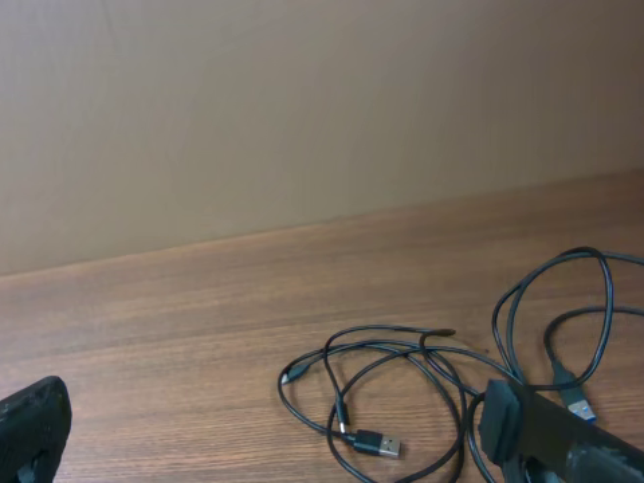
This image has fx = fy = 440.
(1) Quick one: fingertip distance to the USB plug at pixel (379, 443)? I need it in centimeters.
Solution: About 22.2 centimeters.
